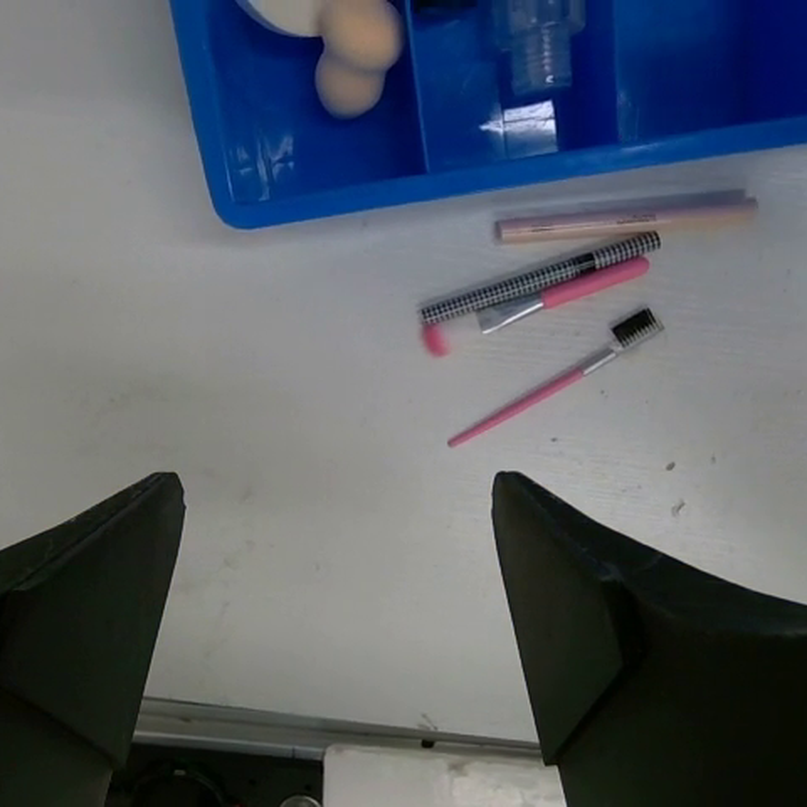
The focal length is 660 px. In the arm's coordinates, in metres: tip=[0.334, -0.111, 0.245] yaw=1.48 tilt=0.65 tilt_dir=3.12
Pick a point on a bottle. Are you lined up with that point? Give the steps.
Bottle: at (533, 29)
Spot straight below the gripper: (368, 346)
Offset right in the picture ~ 0.075 m
Offset up in the picture ~ 0.147 m
Picture right, in the arm's axes = (cos(yaw), sin(yaw)) = (cos(1.48), sin(1.48)) = (0.091, 0.996)
Picture up, in the arm's axes = (-sin(yaw), cos(yaw)) = (-0.996, 0.091)
Move = offset right * picture right + offset up * picture up = 0.075 * (0.091, 0.996) + 0.147 * (-0.996, 0.091) = (-0.140, 0.088) m
Target = tip + move = (0.334, -0.111) + (-0.140, 0.088) = (0.194, -0.023) m
Distance to move = sqrt((-0.140)**2 + 0.088**2) = 0.165 m
Lined up (within 0.02 m)? 0.165 >= 0.02, so no
